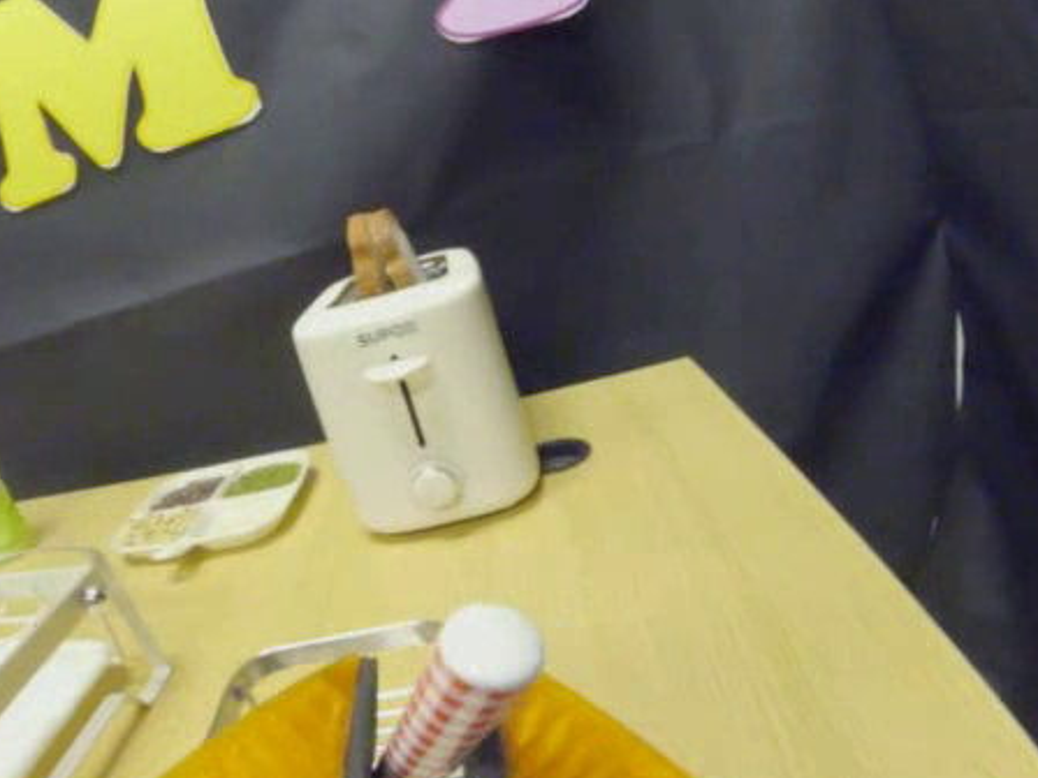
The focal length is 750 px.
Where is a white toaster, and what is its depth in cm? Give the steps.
Pixel: (401, 353)
Endpoints: (323, 426), (508, 366)
Size in pixels = sqrt((508 - 323)**2 + (426 - 366)**2) = 194 px
Actual size ~ 11.8 cm
Distance from the camera = focal length * actual size / size in pixels = 750 * 11.8 / 194 = 45.6 cm
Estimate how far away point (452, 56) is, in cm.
63.5
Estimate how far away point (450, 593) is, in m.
0.381
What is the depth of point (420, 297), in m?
0.422
